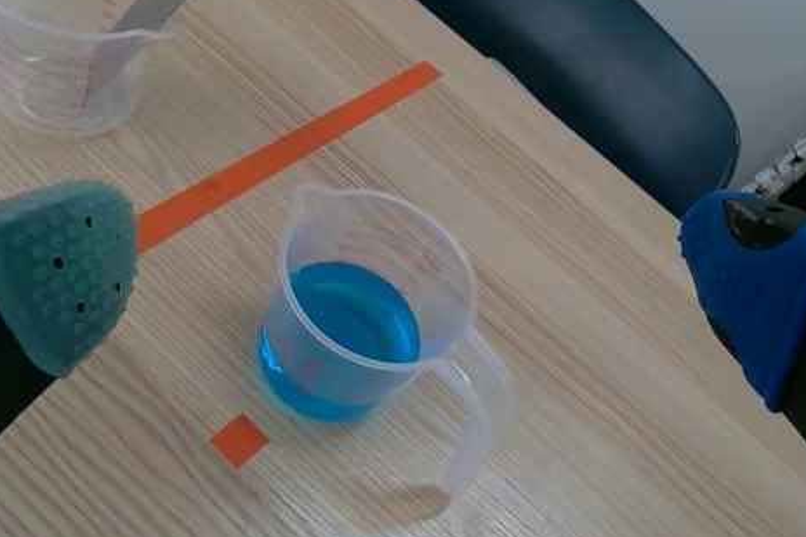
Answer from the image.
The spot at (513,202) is 0.0 centimetres above the table.
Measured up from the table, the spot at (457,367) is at 7.9 centimetres.
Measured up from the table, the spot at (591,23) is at 4.1 centimetres.
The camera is 32.6 centimetres above the table.
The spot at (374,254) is 5.1 centimetres above the table.
